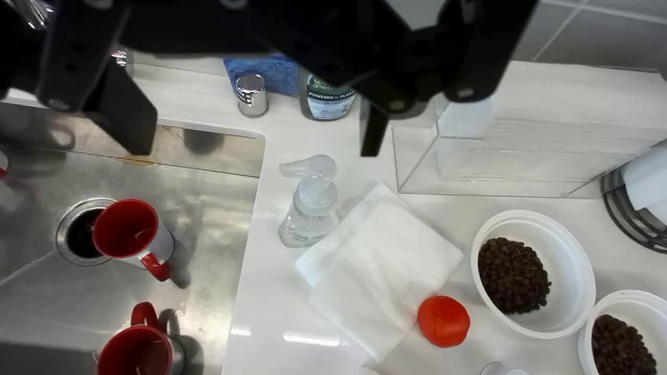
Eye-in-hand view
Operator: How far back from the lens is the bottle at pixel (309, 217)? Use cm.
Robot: Roughly 43.3 cm from the viewpoint.
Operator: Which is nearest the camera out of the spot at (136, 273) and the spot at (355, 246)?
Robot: That's the spot at (355, 246).
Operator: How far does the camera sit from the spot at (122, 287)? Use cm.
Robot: 57.8 cm from the camera.
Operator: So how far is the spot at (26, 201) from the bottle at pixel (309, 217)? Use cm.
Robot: Best guess: 52.2 cm.
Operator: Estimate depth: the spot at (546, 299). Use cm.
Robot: That's 49.9 cm.
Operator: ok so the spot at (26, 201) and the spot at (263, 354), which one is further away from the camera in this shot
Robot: Farther: the spot at (26, 201)
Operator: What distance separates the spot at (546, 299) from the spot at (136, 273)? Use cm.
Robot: 58.7 cm
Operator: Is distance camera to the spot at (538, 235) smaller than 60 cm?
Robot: yes
